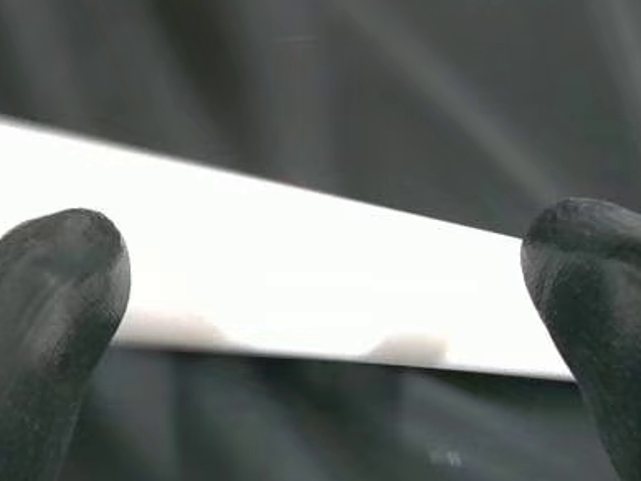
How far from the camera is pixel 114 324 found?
93 millimetres

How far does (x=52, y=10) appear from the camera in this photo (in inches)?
7.20

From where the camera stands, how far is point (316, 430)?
153 mm

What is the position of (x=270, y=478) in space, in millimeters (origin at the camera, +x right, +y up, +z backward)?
(-11, -50, -146)

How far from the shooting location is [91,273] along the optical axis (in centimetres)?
8.1

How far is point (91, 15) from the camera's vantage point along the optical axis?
18.8cm

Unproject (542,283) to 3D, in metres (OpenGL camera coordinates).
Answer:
(0.032, -0.006, -0.100)

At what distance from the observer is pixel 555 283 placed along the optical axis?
9.6 cm

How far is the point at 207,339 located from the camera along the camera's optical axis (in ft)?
0.493

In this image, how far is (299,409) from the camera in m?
0.154

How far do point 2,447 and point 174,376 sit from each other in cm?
8.2

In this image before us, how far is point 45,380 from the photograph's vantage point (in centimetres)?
7.1

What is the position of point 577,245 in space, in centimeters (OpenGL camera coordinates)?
(3.3, -0.1, -9.1)
